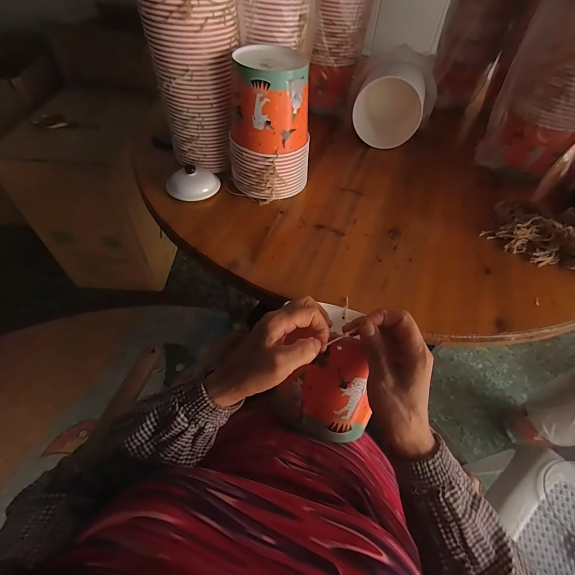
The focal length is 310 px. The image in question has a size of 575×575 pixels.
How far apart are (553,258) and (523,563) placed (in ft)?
1.701

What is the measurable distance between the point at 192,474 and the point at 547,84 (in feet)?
2.931

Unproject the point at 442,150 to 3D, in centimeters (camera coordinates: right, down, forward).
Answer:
(43.4, -38.2, 86.2)

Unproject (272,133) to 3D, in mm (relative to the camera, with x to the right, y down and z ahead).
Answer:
(-25, -277, 566)

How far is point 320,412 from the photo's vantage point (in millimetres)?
364

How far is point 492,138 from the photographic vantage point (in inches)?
30.56

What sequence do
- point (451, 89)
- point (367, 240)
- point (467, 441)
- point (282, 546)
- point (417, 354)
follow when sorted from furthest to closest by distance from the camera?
1. point (467, 441)
2. point (451, 89)
3. point (367, 240)
4. point (417, 354)
5. point (282, 546)

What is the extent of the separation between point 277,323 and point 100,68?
6.053 ft

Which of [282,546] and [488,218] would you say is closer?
[282,546]

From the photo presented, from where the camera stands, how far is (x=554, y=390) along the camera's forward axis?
942 millimetres

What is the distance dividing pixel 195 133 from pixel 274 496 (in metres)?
0.648

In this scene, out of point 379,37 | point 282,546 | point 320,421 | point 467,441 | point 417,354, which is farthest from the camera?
point 379,37

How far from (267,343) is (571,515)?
821 millimetres

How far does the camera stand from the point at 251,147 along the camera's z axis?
1.939ft

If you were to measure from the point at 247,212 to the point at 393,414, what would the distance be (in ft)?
1.628

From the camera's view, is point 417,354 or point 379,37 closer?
point 417,354

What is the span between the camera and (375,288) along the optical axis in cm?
52.9

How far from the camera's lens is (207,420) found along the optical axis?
0.295 metres

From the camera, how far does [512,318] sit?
19.57 inches

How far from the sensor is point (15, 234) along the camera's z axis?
1.528 meters

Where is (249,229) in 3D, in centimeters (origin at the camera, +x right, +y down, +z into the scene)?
(-7.2, -11.3, 61.7)

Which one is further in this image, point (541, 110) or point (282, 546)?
point (541, 110)

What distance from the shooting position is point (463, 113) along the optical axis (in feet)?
3.358
